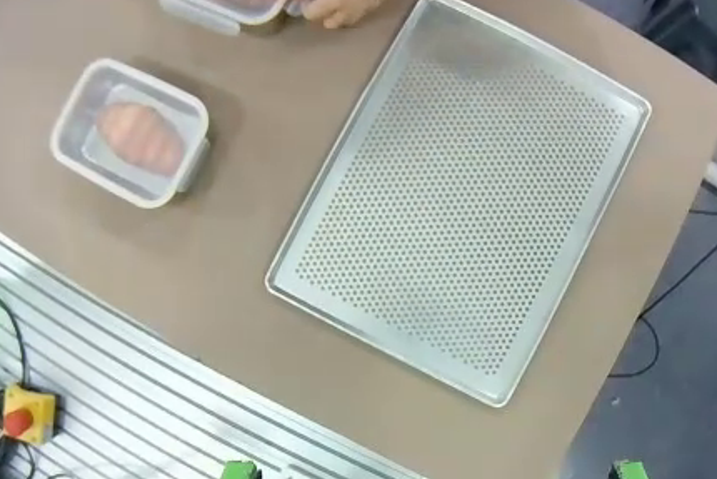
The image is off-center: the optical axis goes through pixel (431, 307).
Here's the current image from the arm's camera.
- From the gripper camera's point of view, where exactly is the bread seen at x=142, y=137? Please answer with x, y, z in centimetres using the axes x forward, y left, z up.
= (62.6, 33.5, 19.7)
